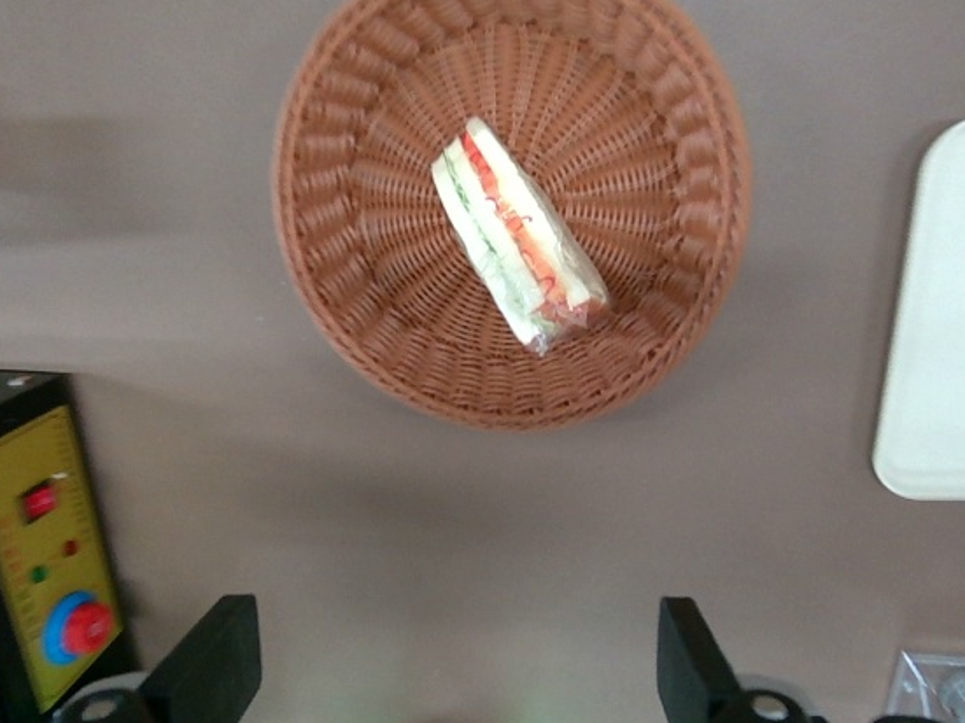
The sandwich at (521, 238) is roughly 5.8 centimeters across.
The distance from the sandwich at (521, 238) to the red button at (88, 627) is 49.5 centimeters.
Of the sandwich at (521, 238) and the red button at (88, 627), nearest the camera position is the sandwich.
